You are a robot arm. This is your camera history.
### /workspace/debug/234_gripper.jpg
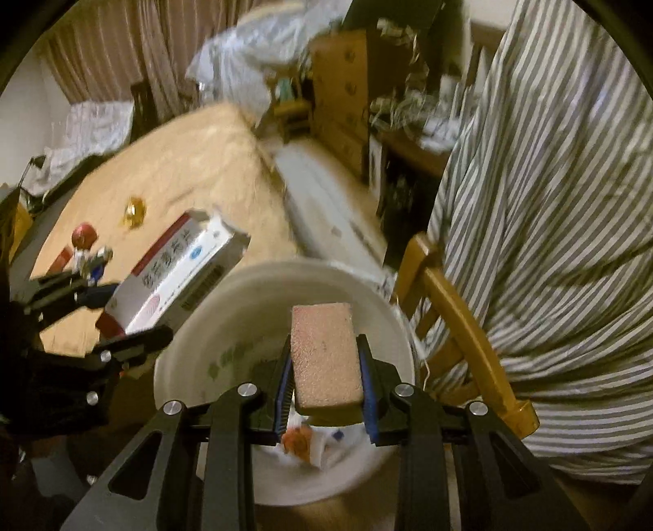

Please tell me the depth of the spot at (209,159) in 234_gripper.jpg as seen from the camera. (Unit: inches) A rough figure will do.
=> About 20 in.
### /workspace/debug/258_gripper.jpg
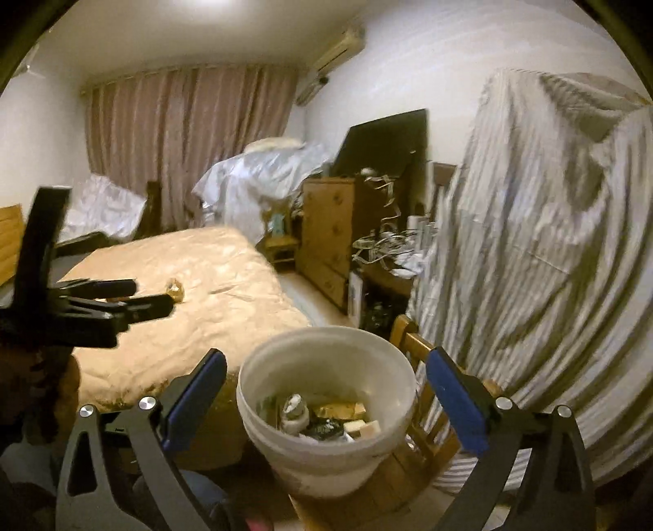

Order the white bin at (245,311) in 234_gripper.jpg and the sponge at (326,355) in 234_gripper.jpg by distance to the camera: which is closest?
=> The sponge is nearer the lens.
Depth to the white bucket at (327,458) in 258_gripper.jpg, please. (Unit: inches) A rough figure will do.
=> 8 in, roughly.
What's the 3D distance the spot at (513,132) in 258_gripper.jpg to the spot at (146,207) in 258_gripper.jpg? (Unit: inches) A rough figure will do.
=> Around 110 in.
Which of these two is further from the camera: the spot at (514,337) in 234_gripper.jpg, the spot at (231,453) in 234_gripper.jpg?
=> The farther one is the spot at (514,337) in 234_gripper.jpg.
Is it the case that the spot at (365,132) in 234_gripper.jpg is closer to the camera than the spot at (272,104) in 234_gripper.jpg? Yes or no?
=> yes
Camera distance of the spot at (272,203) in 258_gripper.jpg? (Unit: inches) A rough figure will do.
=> Somewhere near 86 in.
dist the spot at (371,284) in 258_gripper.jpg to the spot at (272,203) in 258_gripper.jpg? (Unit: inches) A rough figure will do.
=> My estimate is 55 in.
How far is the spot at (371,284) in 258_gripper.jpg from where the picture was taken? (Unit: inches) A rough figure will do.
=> Depth: 47 in.
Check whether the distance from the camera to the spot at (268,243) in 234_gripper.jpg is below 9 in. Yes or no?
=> no
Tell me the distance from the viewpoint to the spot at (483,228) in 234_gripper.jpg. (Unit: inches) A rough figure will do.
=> 17 in or so.
